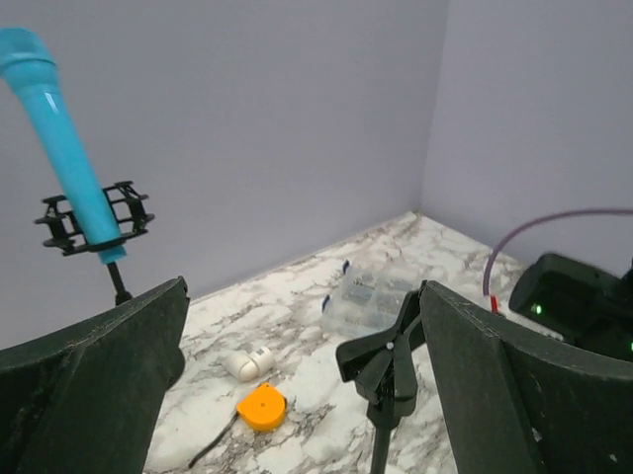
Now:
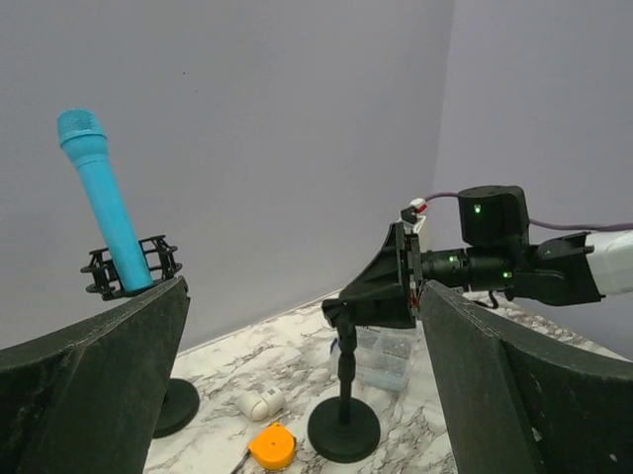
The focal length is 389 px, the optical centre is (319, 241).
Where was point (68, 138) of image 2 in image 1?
[8, 63]
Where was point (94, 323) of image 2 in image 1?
on the gripper
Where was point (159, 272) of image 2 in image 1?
[130, 224]
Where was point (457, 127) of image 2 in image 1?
[459, 70]
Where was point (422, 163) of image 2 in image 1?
[420, 110]
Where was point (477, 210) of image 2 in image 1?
moved
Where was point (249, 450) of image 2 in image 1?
[238, 412]
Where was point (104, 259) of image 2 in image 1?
[61, 209]
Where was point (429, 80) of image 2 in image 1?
[430, 15]
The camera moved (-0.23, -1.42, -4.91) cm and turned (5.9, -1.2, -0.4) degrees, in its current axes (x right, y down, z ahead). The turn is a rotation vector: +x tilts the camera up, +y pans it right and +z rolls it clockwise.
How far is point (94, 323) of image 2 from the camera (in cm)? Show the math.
Same point in image 1: it moves with the camera, so can't triangulate
Depth by eye ≈ 9.9 cm
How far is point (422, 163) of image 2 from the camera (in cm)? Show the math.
Same point in image 1: (420, 110)
Lens distortion: small
Without the rotation = (420, 110) rotated by (-5.9, 1.2, 0.4) degrees = (426, 153)
Parallax in y = 153 - 163 = -10 px
Pixels from centre = 153 - 241 = -88 px
Depth = (focal length · move down - pixels from centre · move ahead) / parallax = (389 · (-1.42) - (-88) · (-4.91)) / (-10) = (-552.38 - 432.08) / (-10) = -984.46 / (-10) = 98.4 cm
